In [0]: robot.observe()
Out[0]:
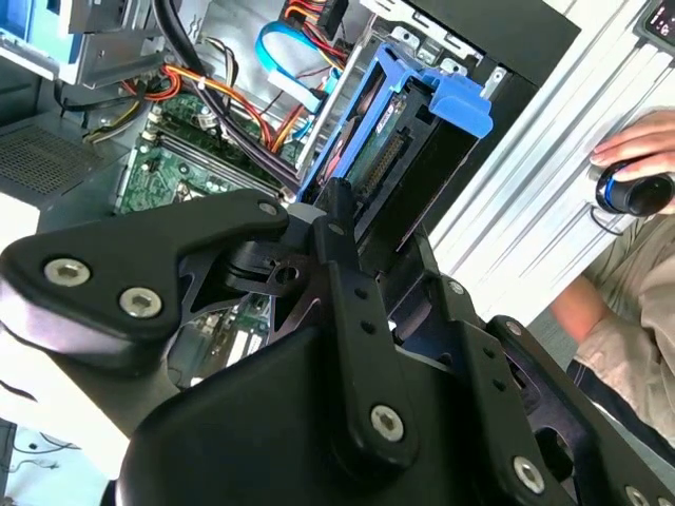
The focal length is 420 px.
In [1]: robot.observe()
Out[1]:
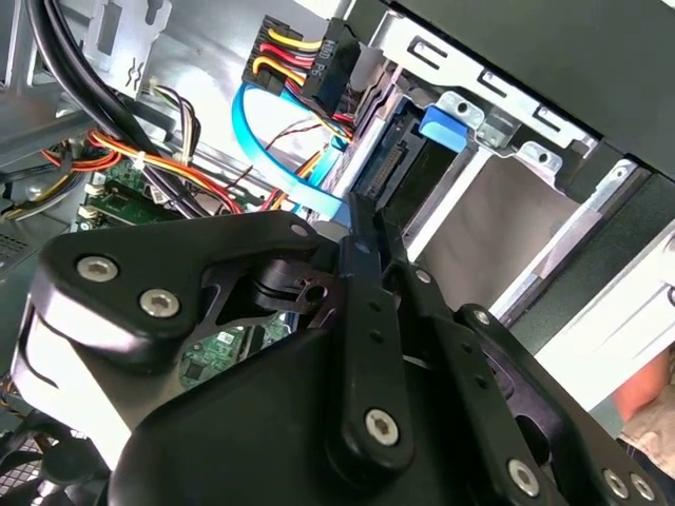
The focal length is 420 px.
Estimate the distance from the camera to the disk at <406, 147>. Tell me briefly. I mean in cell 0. It's 13.5 cm away.
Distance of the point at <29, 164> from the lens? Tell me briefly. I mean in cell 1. Maybe 29.3 cm.
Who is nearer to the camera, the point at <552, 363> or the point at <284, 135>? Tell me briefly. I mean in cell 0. The point at <552, 363> is the nearer one.
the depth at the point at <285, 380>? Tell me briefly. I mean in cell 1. 7.4 cm from the camera.
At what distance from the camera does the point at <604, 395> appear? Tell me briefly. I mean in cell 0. About 64.1 cm.
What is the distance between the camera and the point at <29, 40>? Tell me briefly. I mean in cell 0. Around 24.1 cm.
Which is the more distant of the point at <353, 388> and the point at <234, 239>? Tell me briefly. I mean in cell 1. The point at <234, 239>, I'd say.
